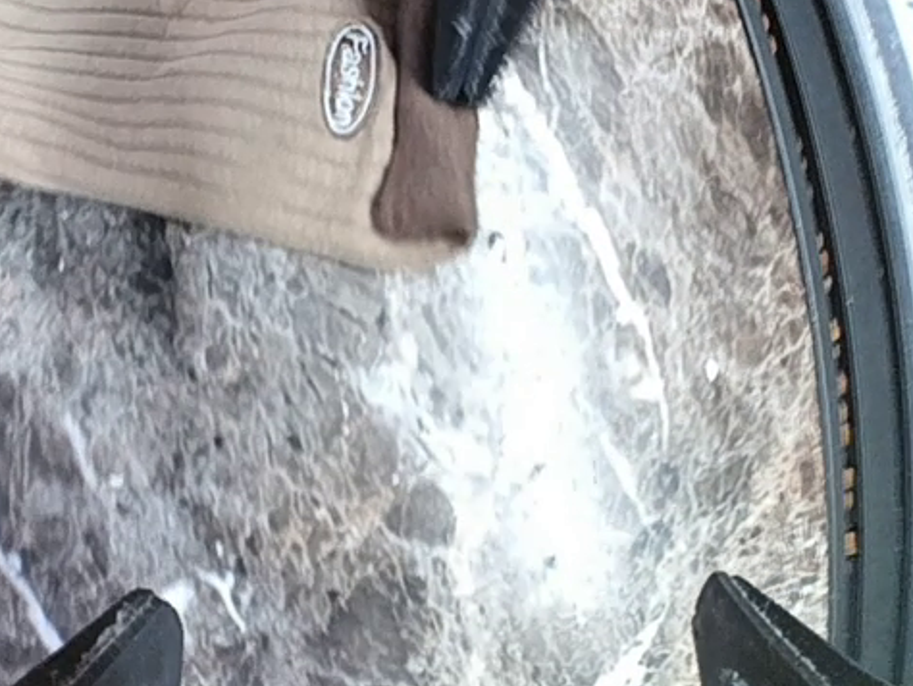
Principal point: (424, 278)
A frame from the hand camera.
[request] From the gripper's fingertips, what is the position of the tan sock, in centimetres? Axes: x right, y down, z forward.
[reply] (-4.9, -9.9, 5.6)
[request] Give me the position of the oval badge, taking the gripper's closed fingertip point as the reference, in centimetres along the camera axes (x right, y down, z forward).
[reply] (-2.1, -10.0, 6.2)
